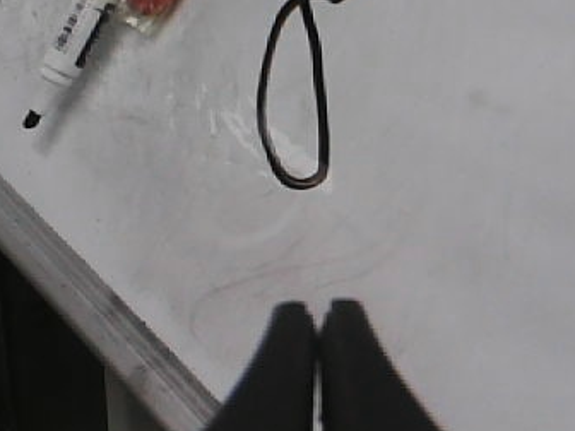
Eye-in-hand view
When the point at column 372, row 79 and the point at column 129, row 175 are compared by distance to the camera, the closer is the point at column 372, row 79.
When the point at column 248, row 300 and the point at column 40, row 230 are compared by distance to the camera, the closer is the point at column 248, row 300.
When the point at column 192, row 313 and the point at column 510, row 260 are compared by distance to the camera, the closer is the point at column 510, row 260.
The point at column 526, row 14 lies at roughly 25.4 centimeters from the camera.
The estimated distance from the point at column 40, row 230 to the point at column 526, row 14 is 20.4 centimeters.
